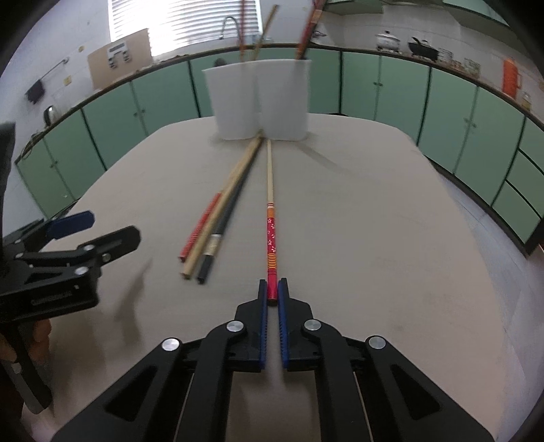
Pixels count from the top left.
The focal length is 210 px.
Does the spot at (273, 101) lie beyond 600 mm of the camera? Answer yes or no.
No

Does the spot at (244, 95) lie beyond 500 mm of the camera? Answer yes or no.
No

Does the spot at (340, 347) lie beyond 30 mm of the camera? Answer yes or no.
Yes

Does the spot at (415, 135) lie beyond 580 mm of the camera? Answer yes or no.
Yes

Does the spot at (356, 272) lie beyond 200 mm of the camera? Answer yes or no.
No

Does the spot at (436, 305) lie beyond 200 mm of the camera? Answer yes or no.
No

